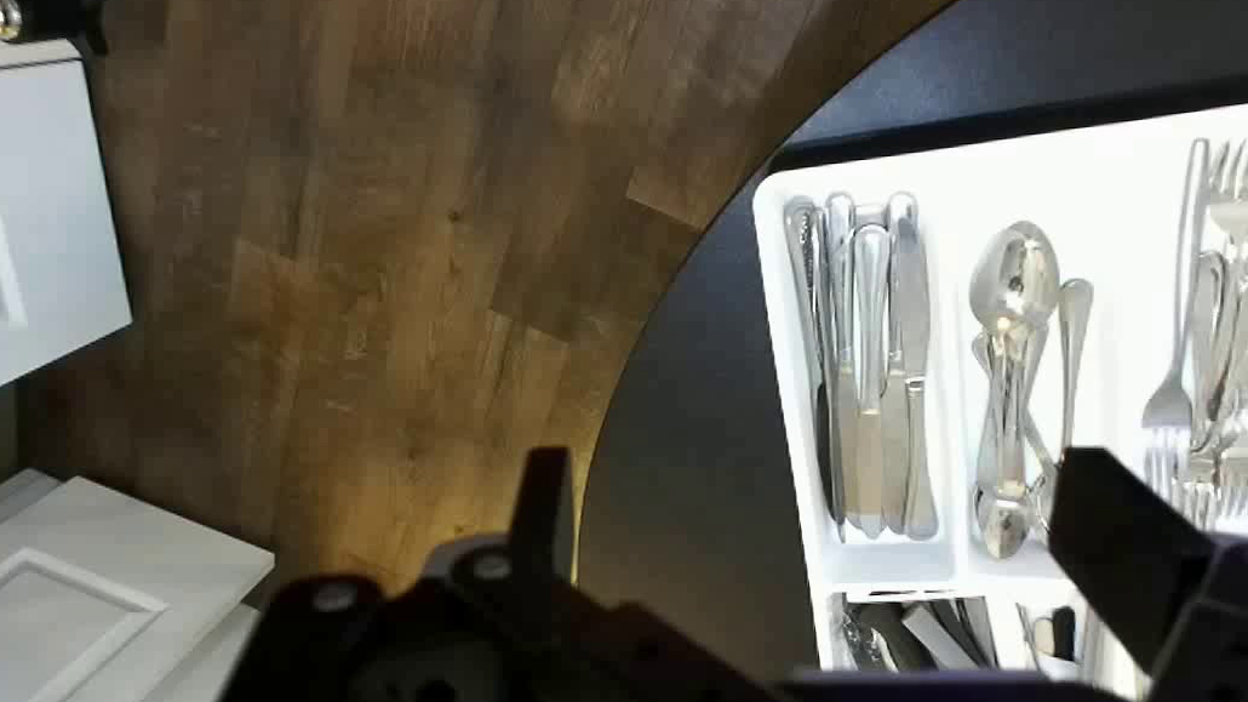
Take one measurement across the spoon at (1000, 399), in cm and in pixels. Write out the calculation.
True span ≈ 19.9 cm
Opposite edges: (983, 536), (1023, 222)
Apparent span = sqrt((1023 - 983)^2 + (536 - 222)^2) = 317 px
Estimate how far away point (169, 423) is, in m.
1.72
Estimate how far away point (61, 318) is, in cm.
149.6
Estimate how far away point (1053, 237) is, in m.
0.50
